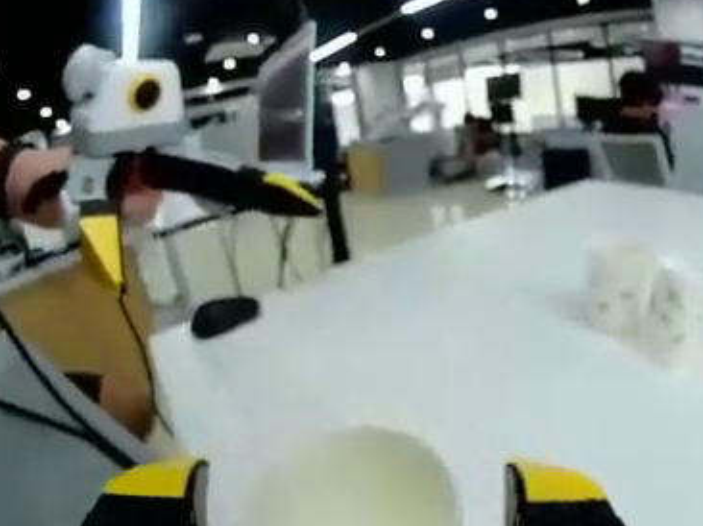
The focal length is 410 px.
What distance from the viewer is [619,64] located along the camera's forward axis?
12.683 ft

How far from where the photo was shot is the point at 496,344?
36.7 cm

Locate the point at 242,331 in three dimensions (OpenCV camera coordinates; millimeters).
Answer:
(-136, 84, 493)

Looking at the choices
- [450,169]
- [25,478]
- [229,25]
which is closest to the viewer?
[25,478]

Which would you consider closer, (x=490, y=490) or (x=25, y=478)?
(x=25, y=478)

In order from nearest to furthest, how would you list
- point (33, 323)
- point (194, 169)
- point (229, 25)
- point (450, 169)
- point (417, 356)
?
point (194, 169) → point (417, 356) → point (33, 323) → point (229, 25) → point (450, 169)

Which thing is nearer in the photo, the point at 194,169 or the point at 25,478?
the point at 25,478

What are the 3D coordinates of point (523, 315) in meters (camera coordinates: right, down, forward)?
(0.186, 0.055, 0.411)

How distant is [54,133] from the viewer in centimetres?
452.1

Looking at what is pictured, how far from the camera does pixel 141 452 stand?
245 mm

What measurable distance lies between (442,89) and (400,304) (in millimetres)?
5588

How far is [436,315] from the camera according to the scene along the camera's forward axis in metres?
0.449

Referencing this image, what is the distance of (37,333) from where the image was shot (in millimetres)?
1327

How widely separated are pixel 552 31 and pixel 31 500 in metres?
6.058

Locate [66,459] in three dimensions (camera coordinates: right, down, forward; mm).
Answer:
(-161, 108, 168)

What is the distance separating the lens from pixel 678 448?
0.615ft

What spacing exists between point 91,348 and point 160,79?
5.584ft

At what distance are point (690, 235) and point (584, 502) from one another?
73.0 cm

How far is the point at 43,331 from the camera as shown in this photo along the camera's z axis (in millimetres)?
1344

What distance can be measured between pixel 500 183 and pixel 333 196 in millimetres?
4315

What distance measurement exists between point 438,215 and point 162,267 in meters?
2.569

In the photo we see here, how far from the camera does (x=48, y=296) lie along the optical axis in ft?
4.497
